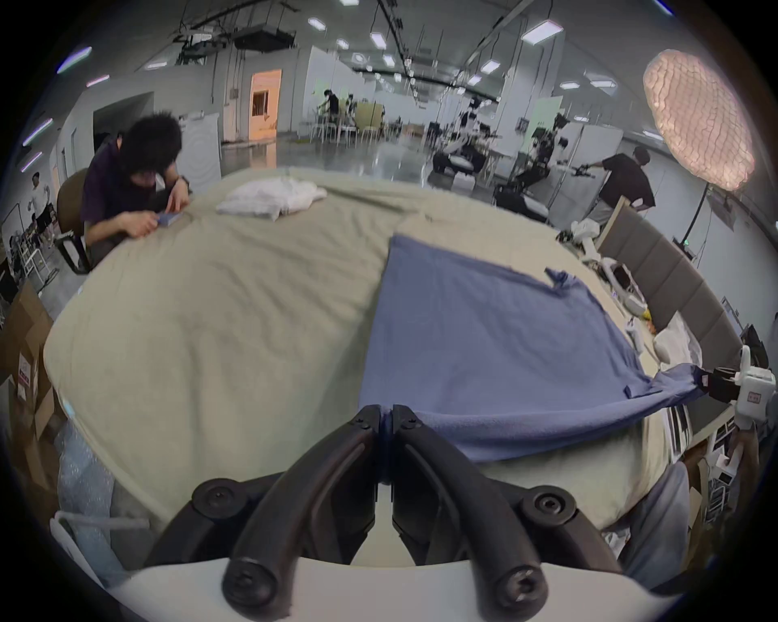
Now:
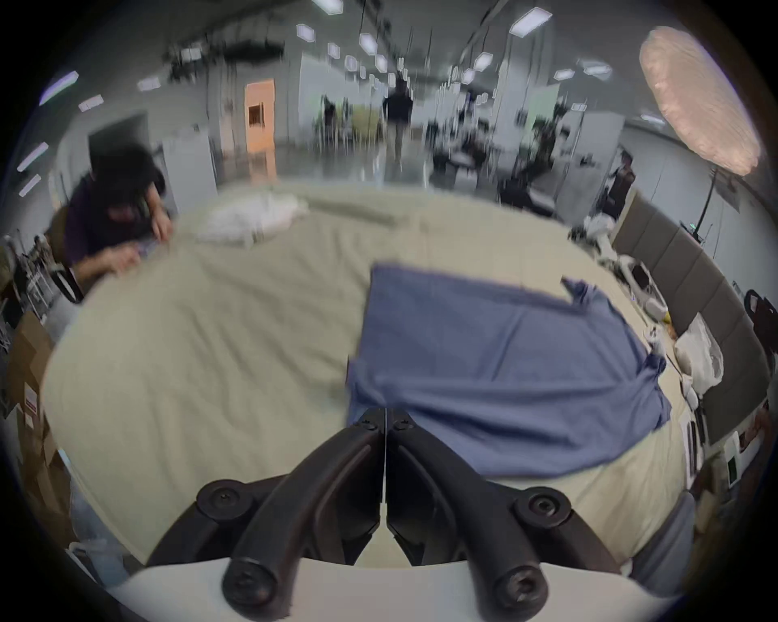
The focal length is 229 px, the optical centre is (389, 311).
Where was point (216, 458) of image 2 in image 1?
[255, 384]
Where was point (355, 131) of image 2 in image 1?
[358, 126]
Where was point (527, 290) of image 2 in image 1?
[515, 273]
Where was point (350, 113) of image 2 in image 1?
[354, 108]
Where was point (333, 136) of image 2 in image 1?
[336, 130]
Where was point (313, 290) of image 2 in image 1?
[339, 256]
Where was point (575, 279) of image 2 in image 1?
[557, 270]
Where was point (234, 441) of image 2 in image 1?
[275, 368]
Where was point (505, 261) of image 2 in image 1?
[497, 250]
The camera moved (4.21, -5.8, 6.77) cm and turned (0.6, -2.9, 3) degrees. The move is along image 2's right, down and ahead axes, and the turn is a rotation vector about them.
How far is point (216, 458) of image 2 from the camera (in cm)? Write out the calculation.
In image 1: (255, 384)
Lens distortion: too large to triangulate
Estimated depth: about 15.5 cm
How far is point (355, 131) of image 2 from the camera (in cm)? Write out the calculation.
In image 1: (358, 126)
Lens distortion: too large to triangulate
Estimated depth: about 481.0 cm
